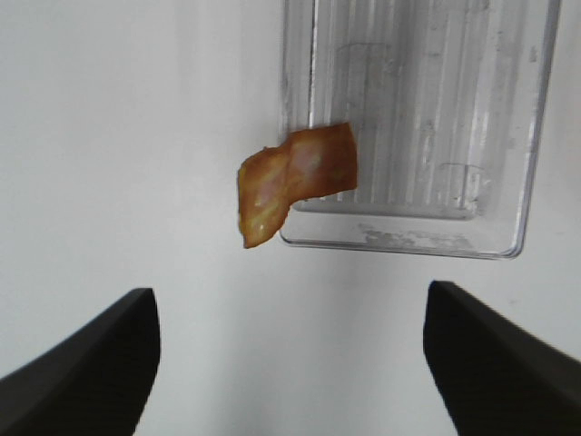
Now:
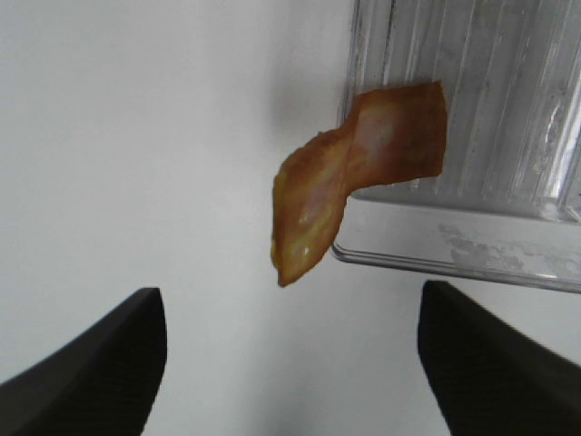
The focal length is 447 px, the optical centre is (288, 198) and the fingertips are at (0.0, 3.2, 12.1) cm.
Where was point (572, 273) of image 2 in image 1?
[448, 246]
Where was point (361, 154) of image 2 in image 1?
[299, 175]
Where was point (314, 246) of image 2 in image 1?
[267, 225]
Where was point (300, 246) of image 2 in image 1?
[257, 222]
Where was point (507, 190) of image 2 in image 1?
[404, 198]
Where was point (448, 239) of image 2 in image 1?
[364, 231]
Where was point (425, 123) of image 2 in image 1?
[342, 151]
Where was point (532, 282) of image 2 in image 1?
[420, 252]
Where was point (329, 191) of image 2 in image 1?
[274, 188]
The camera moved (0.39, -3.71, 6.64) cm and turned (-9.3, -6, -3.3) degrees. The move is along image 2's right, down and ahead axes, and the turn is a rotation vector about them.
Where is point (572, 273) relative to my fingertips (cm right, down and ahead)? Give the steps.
Match in image 1: (448, 246)
Lens distortion: small
Corrected for the turn = (448, 246) rotated by (9.3, 6, 3.3) degrees = (501, 185)
Disparity in y = 185 − 273 = -88 px
Pixels from centre = 185 − 198 = -13 px
Depth = (focal length × move down − pixels from centre × move ahead) / disparity = (447 × (-3.71) − (-13) × 6.64) / (-88) = (-1658.37 − (-86.32)) / (-88) = -1572.05 / (-88) = 17.9 cm
Right of the camera = (x − centre x) × depth / focal length = (572 − 288) × 17.9 / 447 = 11.4 cm
Down from the camera = (y − centre y) × depth / focal length = (273 − 198) × 17.9 / 447 = 3.0 cm
From the fingertips = (right, down, depth) − fingertips = (11.4, 3.0, 17.9) − (0.0, 3.2, 12.1) = (11.4, -0.2, 5.8) cm
Would the fingertips close on that exact spot? no
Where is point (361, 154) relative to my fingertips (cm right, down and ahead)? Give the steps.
Match in image 1: (299, 175)
Lens distortion: small
Corrected for the turn = (299, 175) rotated by (9.3, 6, 3.3) degrees = (350, 103)
Disparity in y = 103 − 154 = -51 px
Pixels from centre = 103 − 198 = -95 px
Depth = (focal length × move down − pixels from centre × move ahead) / disparity = (447 × (-3.71) − (-95) × 6.64) / (-51) = (-1658.37 − (-630.8)) / (-51) = -1027.57 / (-51) = 20.1 cm
Right of the camera = (x − centre x) × depth / focal length = (361 − 288) × 20.1 / 447 = 3.3 cm
Down from the camera = (y − centre y) × depth / focal length = (154 − 198) × 20.1 / 447 = -2.0 cm
From the fingertips = (right, down, depth) − fingertips = (3.3, -2.0, 20.1) − (0.0, 3.2, 12.1) = (3.3, -5.2, 8.0) cm
Would the fingertips close on that exact spot? no
